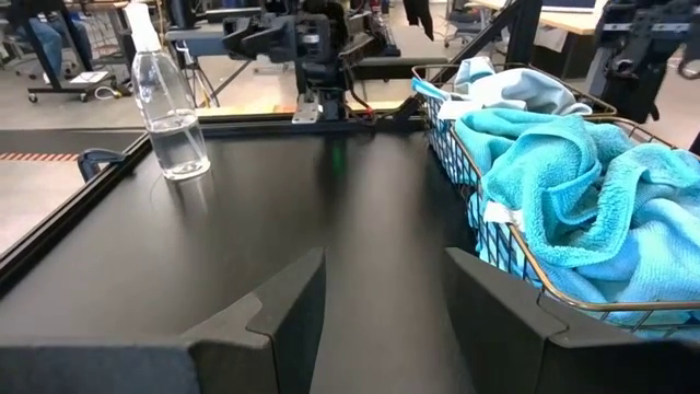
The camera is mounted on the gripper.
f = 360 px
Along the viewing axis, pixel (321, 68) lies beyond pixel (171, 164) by 10 centimetres.
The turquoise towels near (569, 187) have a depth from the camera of 24 centimetres.
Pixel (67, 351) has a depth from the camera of 3 centimetres.
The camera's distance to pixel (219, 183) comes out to 57 centimetres.
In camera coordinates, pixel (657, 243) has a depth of 22 centimetres.
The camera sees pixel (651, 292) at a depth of 21 centimetres.
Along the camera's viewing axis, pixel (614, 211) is 23 centimetres out.
